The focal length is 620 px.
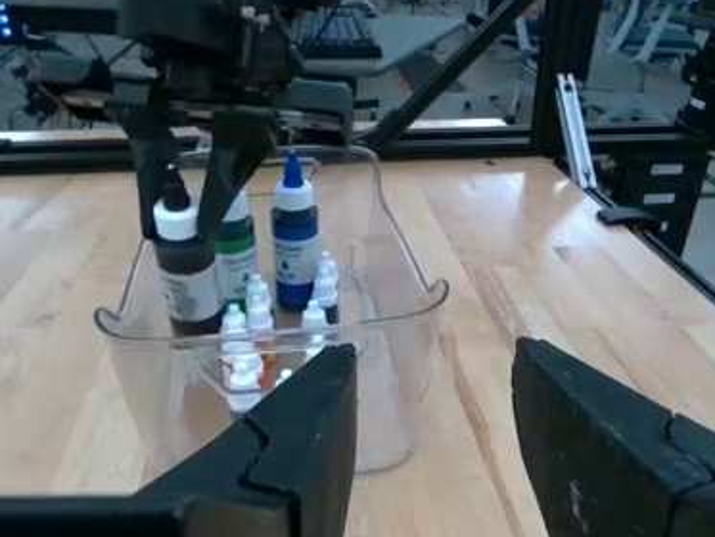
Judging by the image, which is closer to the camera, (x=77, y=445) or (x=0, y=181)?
(x=77, y=445)

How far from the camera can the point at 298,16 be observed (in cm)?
117.1

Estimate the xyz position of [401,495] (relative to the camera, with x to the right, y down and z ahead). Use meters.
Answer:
(0.023, 0.117, 0.323)

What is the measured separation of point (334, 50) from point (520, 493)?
2.616ft

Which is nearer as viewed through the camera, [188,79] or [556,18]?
[188,79]

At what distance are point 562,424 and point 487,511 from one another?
25.4cm

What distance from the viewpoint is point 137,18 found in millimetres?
296

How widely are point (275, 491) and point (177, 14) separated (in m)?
0.289

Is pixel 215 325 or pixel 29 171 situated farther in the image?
pixel 29 171

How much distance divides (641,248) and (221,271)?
15.36 inches

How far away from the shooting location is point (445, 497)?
32.1cm

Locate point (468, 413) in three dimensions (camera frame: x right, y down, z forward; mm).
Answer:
(67, 87, 375)

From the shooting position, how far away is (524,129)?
2.655 feet

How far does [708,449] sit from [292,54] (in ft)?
1.031

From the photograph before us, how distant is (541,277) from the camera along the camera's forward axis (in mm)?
516

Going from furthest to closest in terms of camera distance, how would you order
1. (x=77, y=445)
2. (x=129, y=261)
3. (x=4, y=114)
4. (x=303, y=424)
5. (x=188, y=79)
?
1. (x=4, y=114)
2. (x=129, y=261)
3. (x=77, y=445)
4. (x=188, y=79)
5. (x=303, y=424)

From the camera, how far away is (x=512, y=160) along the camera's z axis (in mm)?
766

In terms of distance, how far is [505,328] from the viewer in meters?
0.452

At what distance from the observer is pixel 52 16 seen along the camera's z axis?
1.117 m

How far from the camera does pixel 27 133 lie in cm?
80.8

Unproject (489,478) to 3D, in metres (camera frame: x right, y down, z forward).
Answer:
(0.070, 0.112, 0.332)

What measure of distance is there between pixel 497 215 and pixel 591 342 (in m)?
0.217

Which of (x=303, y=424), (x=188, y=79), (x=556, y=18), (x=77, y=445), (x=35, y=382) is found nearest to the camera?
(x=303, y=424)
